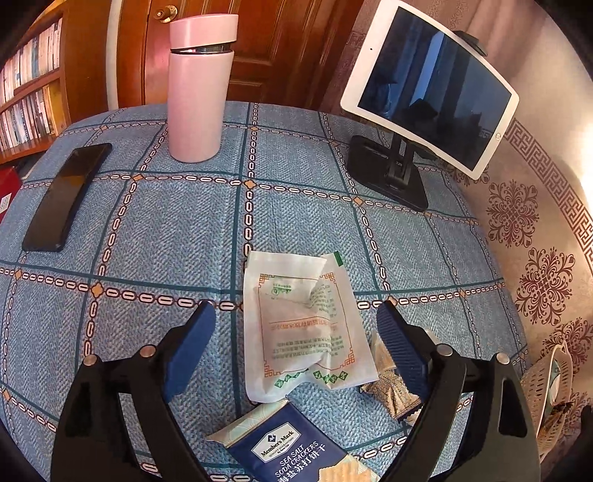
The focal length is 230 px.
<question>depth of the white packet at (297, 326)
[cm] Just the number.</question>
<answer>14.8</answer>
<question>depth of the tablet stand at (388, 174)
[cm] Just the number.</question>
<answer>28.1</answer>
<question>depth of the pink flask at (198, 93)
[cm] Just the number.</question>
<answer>16.5</answer>
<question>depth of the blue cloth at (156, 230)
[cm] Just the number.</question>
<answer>17.1</answer>
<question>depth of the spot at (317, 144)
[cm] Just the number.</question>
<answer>31.4</answer>
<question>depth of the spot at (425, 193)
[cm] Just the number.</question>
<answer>33.0</answer>
